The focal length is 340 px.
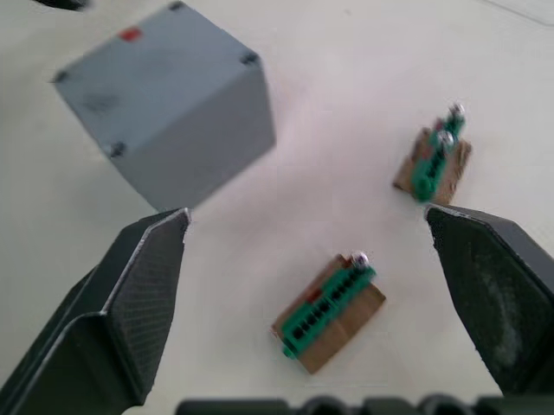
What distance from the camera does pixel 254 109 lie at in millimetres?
161

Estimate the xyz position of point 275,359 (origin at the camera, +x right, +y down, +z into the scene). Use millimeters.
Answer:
(0, 65, 142)

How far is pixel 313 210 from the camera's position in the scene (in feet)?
0.562

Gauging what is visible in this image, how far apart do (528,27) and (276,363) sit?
24.3 cm

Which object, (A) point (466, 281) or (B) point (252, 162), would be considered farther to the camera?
(B) point (252, 162)

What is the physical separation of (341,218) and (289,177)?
1.42 inches

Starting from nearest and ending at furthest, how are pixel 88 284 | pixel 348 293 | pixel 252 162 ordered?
pixel 88 284
pixel 348 293
pixel 252 162

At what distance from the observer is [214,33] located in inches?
6.16

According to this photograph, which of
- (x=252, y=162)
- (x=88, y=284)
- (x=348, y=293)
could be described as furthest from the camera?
(x=252, y=162)

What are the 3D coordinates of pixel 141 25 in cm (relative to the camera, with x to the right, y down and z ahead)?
(-6.8, -8.9, 16.8)

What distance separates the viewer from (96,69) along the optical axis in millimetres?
157

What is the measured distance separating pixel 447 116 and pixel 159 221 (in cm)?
16.5

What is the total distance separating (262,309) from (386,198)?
8.0cm

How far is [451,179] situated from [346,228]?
55mm

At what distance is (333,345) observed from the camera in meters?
0.133

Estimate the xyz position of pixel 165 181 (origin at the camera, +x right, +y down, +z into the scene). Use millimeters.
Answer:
(-50, -10, 153)

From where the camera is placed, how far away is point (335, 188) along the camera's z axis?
0.175 m

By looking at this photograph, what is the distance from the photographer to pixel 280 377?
13.8cm

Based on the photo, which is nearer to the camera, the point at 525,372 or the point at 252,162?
the point at 525,372

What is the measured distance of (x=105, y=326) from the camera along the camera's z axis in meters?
0.057

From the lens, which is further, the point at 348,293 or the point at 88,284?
the point at 348,293

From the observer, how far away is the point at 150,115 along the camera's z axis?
0.138 meters
